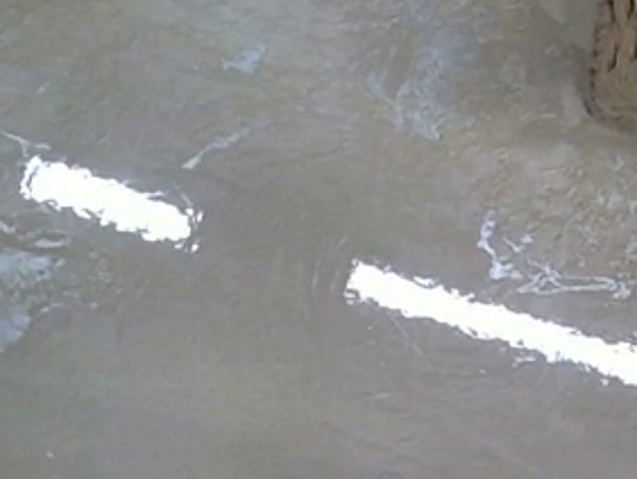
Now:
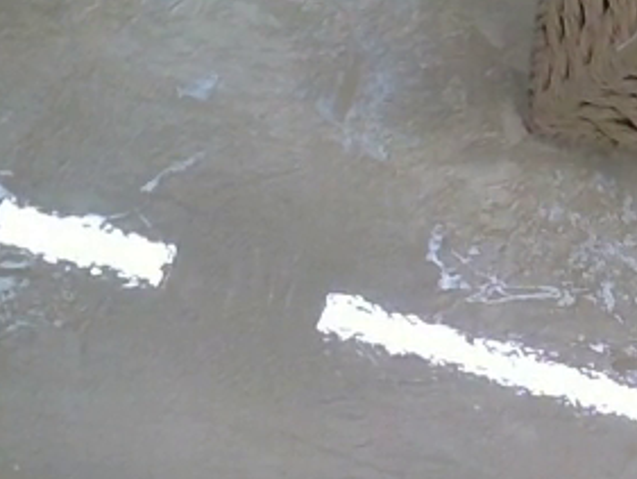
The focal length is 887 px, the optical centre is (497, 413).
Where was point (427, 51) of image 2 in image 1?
[485, 24]
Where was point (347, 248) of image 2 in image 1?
[396, 233]
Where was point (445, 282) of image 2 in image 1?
[496, 271]
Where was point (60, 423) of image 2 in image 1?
[94, 409]
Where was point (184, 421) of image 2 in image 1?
[222, 410]
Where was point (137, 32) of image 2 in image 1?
out of view
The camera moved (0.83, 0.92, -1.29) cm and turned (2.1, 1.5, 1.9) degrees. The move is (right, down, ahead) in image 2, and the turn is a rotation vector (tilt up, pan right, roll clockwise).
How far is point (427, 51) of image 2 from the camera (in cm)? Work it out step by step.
Match in image 1: (485, 24)
Lens distortion: small
Corrected for the turn = (485, 24) rotated by (-2.1, -1.5, -1.9) degrees = (450, 63)
Shift in x = 450 − 427 = 23 px
Pixels from centre = 450 − 497 = -47 px
Depth = (focal length × move right − pixels from centre × move ahead) / shift = (887 × 0.83 − (-47) × (-1.29)) / 23 = (736.21 − 60.63) / 23 = 675.58 / 23 = 29.4 cm
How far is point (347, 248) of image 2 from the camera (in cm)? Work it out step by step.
Match in image 1: (396, 233)
Lens distortion: small
Corrected for the turn = (396, 233) rotated by (-2.1, -1.5, -1.9) degrees = (368, 270)
Shift in y = 270 − 248 = 22 px
Pixels from centre = 270 − 413 = -143 px
Depth = (focal length × move down − pixels from centre × move ahead) / shift = (887 × 0.92 − (-143) × (-1.29)) / 22 = (816.04 − 184.47) / 22 = 631.57 / 22 = 28.7 cm
